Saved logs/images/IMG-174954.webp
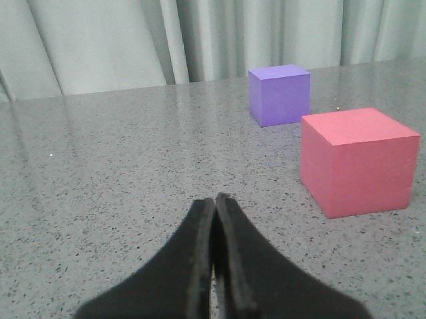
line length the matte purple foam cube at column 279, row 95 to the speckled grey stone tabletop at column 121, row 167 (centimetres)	19.9
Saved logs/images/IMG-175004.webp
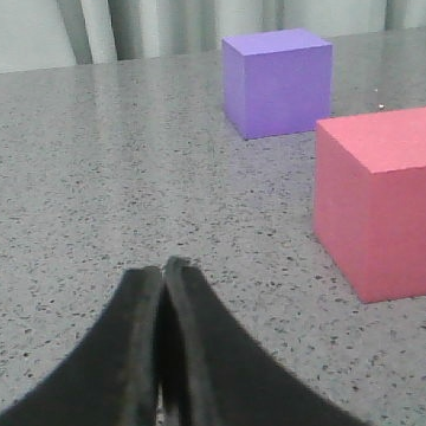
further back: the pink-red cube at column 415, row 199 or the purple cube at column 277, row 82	purple cube
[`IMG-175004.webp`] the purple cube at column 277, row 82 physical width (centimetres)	8.3
